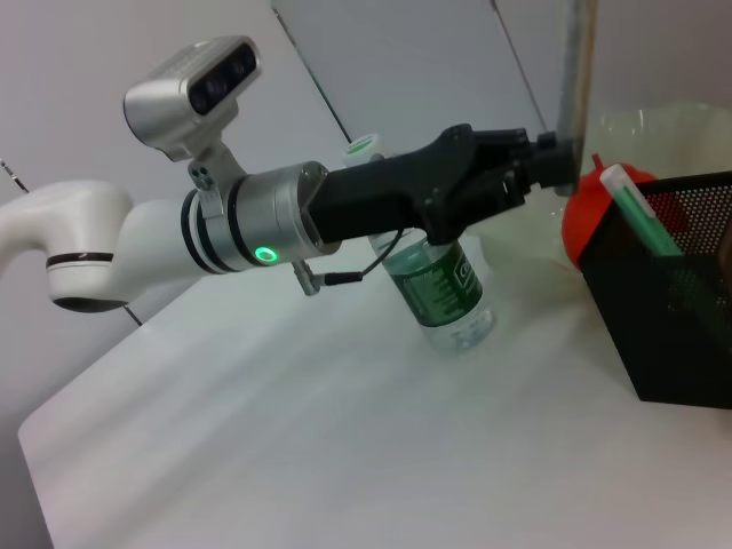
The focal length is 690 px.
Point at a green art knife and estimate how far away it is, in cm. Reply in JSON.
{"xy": [641, 214], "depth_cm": 39.1}
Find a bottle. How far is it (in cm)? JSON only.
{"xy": [447, 293], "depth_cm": 51.7}
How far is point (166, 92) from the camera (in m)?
0.366
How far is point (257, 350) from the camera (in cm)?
71.1
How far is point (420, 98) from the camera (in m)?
0.841
